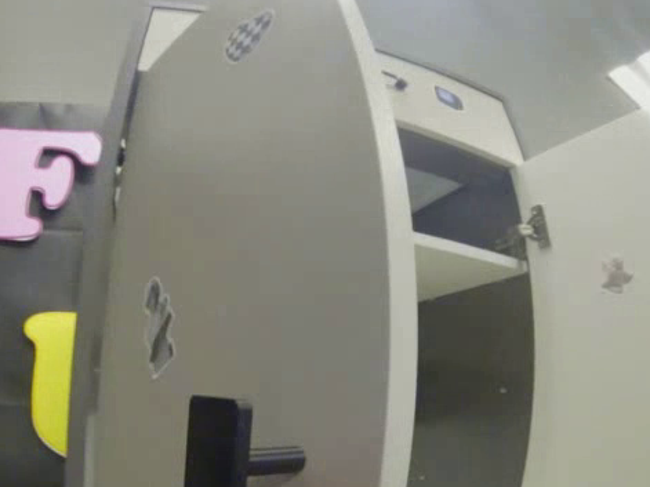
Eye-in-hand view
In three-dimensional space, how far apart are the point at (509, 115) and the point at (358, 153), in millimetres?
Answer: approximately 585 millimetres
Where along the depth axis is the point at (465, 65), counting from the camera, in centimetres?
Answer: approximately 61.8 centimetres
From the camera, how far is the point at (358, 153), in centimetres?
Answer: approximately 15.5 centimetres
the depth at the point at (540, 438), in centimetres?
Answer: approximately 46.3 centimetres
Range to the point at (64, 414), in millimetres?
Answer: approximately 631 millimetres
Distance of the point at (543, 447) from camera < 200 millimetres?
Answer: no
